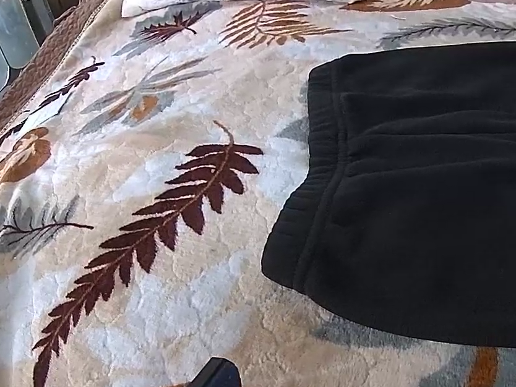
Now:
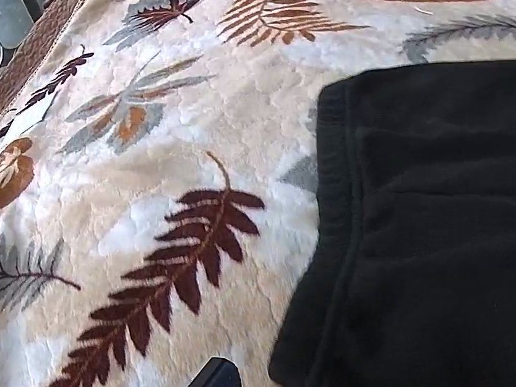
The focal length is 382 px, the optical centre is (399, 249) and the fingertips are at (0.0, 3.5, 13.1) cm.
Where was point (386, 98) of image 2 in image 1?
[366, 76]
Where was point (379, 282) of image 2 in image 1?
[361, 193]
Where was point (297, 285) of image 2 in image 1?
[288, 199]
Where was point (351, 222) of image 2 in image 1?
[337, 156]
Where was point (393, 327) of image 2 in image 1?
[373, 226]
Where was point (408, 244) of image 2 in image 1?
[385, 167]
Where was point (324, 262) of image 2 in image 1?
[313, 184]
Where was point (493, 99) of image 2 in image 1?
[459, 73]
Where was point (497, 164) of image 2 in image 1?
[462, 114]
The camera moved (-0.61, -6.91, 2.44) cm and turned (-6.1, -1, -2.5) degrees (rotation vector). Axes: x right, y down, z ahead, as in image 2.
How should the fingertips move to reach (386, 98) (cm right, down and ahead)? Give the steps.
Same point in image 1: (366, 76)
Lens distortion: too large to triangulate
Depth by eye ≈ 24.2 cm
Right of the camera ≈ -0.9 cm
Down from the camera ≈ -10.1 cm
From the fingertips = (right, down, depth) - fingertips = (-0.9, -10.1, 24.2) - (0.0, 3.5, 13.1) = (-0.9, -13.6, 11.1) cm
Between the fingers? no
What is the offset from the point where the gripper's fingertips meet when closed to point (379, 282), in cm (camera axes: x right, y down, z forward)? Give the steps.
Same point in image 1: (361, 193)
Lens distortion: small
Corrected for the turn = (361, 193) rotated by (6.1, 1, 2.5) degrees = (370, 149)
Shift in y = 149 - 282 = -133 px
Pixels from centre = 149 - 249 = -100 px
Depth = (focal length × move down - pixels from centre × move ahead) / shift = (382 × (-6.91) - (-100) × 2.44) / (-133) = (-2639.62 - (-244)) / (-133) = -2395.62 / (-133) = 18.0 cm
Right of the camera = (x - centre x) × depth / focal length = (379 - 399) × 18.0 / 382 = -0.9 cm
Down from the camera = (y - centre y) × depth / focal length = (282 - 249) × 18.0 / 382 = 1.6 cm
From the fingertips = (right, down, depth) - fingertips = (-0.9, 1.6, 18.0) - (0.0, 3.5, 13.1) = (-0.9, -1.9, 4.9) cm
Between the fingers? no
